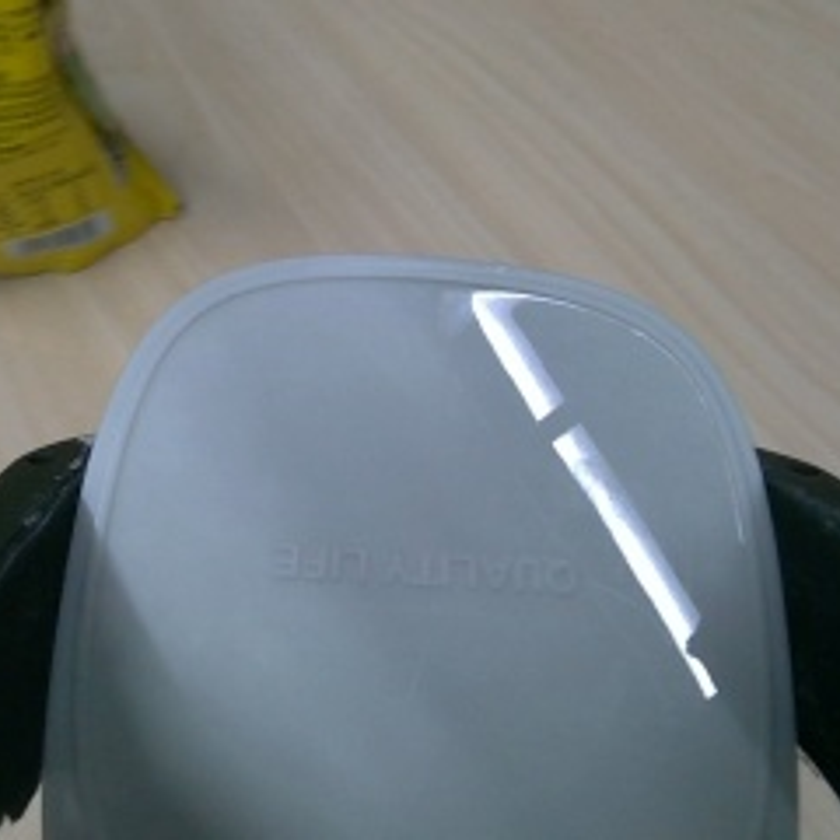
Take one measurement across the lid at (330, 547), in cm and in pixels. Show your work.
Actual span: about 7.5 cm
Edge pixels: (75, 547), (771, 547)
Span in the image = 771 - 75 = 696 px
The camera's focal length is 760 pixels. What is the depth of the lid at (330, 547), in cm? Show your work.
Depth = focal length * actual span / span in the image = 760 * 7.5 / 696 = 8.2 cm
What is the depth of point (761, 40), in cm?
31.2
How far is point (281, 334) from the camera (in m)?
0.087
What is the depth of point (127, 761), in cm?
7.6
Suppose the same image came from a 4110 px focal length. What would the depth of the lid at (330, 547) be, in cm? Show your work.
Depth = focal length * actual span / span in the image = 4110 * 7.5 / 696 = 44.3 cm
